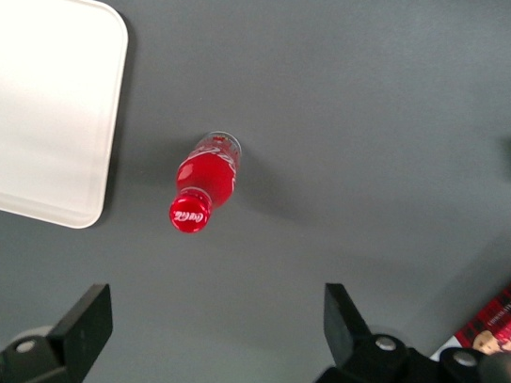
> Suppose the pale tray at x=17, y=91 gets flicked horizontally so it crosses the whole picture before leaving. Does it go left or right?
[A] right
[B] left
A
> If you counted objects on each side of the photo's vertical midline, which side's count, left or right, would leave out the pale tray at x=17, y=91?
[A] left
[B] right
B
